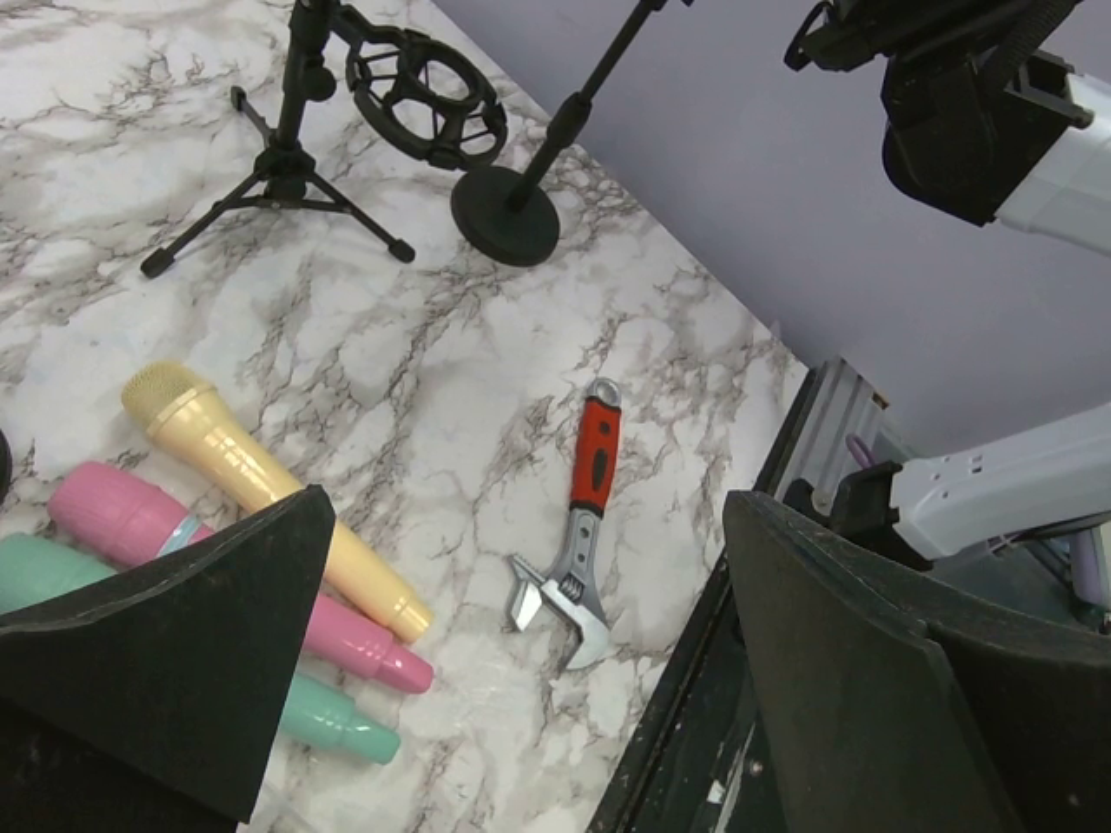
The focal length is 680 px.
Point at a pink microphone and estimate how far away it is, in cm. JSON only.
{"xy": [101, 504], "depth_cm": 36.0}
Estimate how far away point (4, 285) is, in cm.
42.0
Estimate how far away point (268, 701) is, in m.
0.117
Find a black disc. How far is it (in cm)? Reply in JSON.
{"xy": [518, 238], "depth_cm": 63.5}
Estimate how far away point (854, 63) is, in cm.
30.8
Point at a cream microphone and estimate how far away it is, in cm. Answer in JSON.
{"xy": [179, 408], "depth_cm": 39.5}
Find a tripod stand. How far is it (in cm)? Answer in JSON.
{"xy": [283, 165], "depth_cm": 48.0}
